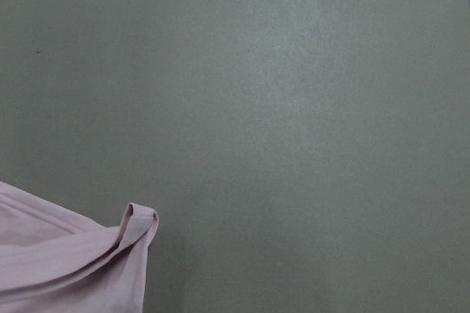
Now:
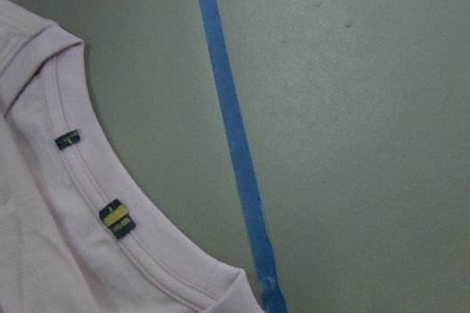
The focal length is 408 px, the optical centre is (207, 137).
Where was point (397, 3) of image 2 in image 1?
[83, 44]
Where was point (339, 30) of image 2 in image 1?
[30, 53]
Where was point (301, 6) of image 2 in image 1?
[12, 27]
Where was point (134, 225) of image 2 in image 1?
out of view
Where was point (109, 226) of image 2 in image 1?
out of view
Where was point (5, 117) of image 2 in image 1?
out of view
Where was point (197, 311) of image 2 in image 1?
out of view
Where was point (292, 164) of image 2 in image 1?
out of view
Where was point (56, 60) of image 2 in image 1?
out of view
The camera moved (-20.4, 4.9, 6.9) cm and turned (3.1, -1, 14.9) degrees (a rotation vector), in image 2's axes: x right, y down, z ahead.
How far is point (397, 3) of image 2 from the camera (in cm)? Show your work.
Match in image 1: (83, 44)
Lens distortion: small
With the camera's turn undone = (83, 44) rotated by (-3.1, 1, -14.9) degrees = (75, 101)
Parallax in x = 75 − 397 = -322 px
Pixels from centre = 75 − 207 = -132 px
Depth = (focal length × move right − pixels from centre × move ahead) / parallax = (408 × (-20.4) − (-132) × 6.9) / (-322) = (-8323.2 − (-910.8)) / (-322) = -7412.4 / (-322) = 23.0 cm
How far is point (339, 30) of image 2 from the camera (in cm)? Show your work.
Match in image 1: (30, 53)
Lens distortion: small
With the camera's turn undone = (30, 53) rotated by (-3.1, 1, -14.9) degrees = (27, 123)
Parallax in x = 27 − 339 = -312 px
Pixels from centre = 27 − 207 = -180 px
Depth = (focal length × move right − pixels from centre × move ahead) / parallax = (408 × (-20.4) − (-180) × 6.9) / (-312) = (-8323.2 − (-1242)) / (-312) = -7081.2 / (-312) = 22.7 cm
